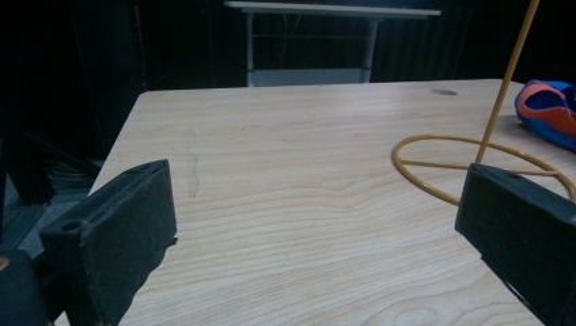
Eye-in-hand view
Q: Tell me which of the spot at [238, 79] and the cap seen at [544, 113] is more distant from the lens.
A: the spot at [238, 79]
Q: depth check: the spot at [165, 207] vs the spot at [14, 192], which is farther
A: the spot at [14, 192]
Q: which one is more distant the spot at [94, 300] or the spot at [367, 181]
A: the spot at [367, 181]
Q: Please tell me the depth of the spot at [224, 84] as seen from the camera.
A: 166.9 cm
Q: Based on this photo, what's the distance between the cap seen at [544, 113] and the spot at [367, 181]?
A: 26.4 cm
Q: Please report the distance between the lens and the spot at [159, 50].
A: 178.9 cm
